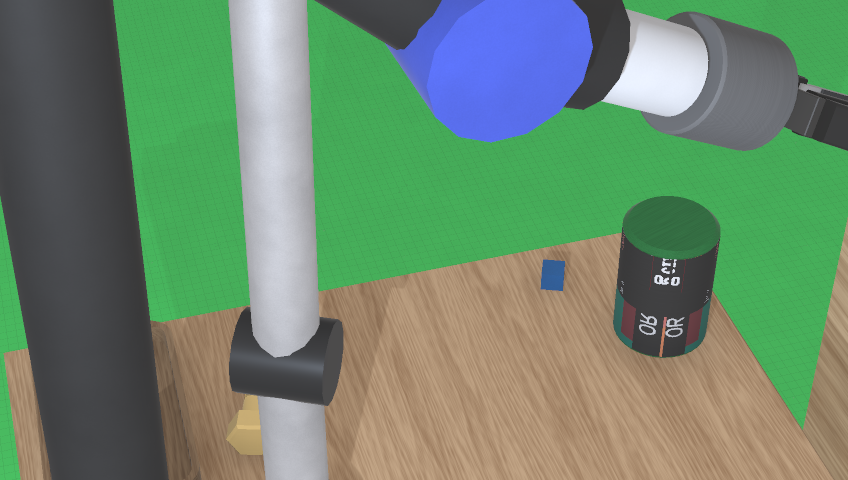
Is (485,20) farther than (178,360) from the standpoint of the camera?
No

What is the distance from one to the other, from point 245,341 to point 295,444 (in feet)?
0.283

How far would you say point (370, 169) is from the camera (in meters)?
2.672

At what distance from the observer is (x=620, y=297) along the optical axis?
4.148 feet

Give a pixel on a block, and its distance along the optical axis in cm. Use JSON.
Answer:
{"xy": [552, 275], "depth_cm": 132.7}

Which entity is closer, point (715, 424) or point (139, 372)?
point (139, 372)

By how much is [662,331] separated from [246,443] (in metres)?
0.330

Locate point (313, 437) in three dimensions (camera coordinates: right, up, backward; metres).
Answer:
(-0.071, -0.127, -1.045)

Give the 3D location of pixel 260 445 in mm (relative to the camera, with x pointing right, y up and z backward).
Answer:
(-120, -150, -1189)

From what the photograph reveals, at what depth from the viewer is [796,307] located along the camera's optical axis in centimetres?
241.1

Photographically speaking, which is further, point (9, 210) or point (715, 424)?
point (715, 424)

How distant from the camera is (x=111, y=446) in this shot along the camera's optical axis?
31.58 inches

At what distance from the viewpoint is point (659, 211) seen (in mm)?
1241

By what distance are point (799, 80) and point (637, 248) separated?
32.0 centimetres

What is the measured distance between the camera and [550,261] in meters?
1.340

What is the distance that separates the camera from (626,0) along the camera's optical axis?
3072mm

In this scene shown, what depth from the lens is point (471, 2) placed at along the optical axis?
0.679 m

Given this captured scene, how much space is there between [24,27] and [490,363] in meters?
0.684
